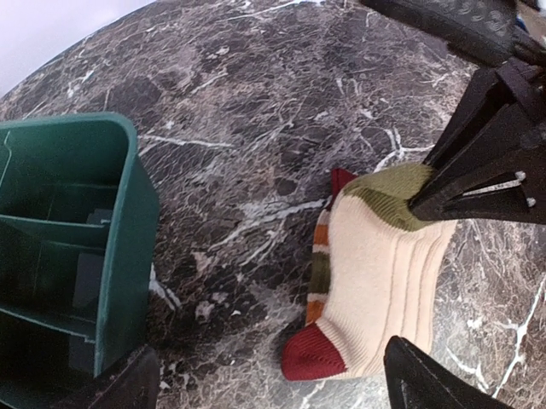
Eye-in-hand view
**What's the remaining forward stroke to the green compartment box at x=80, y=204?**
131 millimeters

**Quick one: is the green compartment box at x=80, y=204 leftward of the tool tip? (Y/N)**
Y

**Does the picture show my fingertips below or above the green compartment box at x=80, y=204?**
below

